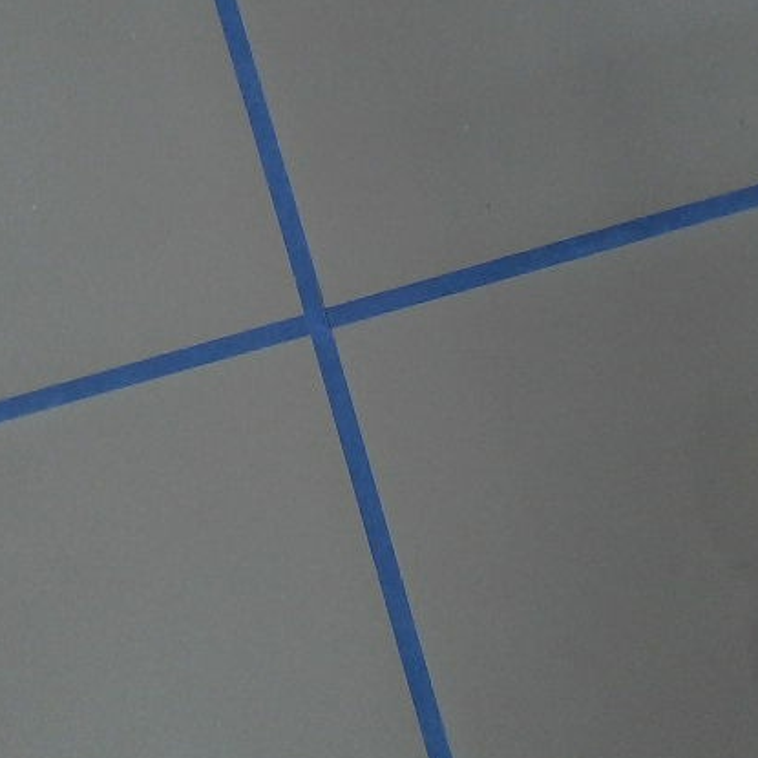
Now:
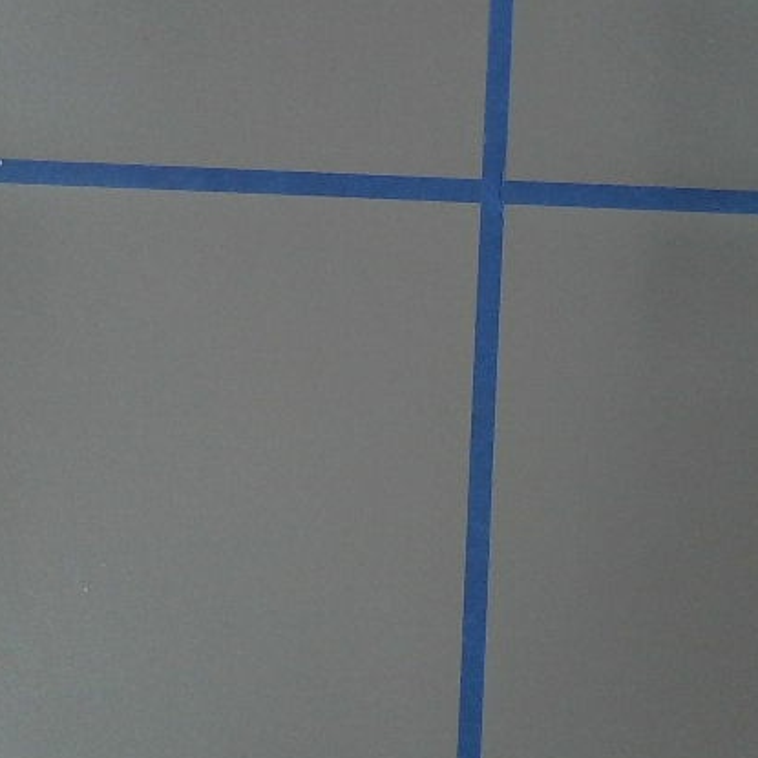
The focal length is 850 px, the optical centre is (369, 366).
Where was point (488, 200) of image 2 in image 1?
[316, 330]
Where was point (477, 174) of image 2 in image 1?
[299, 311]
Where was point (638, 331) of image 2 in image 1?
[488, 401]
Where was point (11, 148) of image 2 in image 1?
out of view
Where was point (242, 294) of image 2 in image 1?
[126, 485]
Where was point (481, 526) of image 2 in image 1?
[406, 626]
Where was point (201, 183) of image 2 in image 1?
[62, 399]
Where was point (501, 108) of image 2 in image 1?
[301, 247]
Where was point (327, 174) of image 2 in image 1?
[169, 355]
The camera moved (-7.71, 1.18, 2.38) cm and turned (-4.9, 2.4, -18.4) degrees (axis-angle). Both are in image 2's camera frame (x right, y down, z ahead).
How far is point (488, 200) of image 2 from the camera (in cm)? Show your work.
Match in image 1: (316, 330)
Lens distortion: small
Without the rotation = (316, 330) rotated by (4.9, -2.4, 18.4) degrees = (306, 237)
Disparity in x = 306 − 488 = -182 px
Pixels from centre = 306 − 369 = -63 px
Depth = (focal length × move right − pixels from centre × move ahead) / disparity = (850 × (-7.71) − (-63) × 2.38) / (-182) = (-6553.5 − (-149.94)) / (-182) = -6403.56 / (-182) = 35.2 cm
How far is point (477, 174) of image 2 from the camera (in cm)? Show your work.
Match in image 1: (299, 311)
Lens distortion: small
Without the rotation = (299, 311) rotated by (4.9, -2.4, 18.4) degrees = (296, 213)
Disparity in x = 296 − 477 = -181 px
Pixels from centre = 296 − 369 = -73 px
Depth = (focal length × move right − pixels from centre × move ahead) / disparity = (850 × (-7.71) − (-73) × 2.38) / (-181) = (-6553.5 − (-173.74)) / (-181) = -6379.76 / (-181) = 35.2 cm
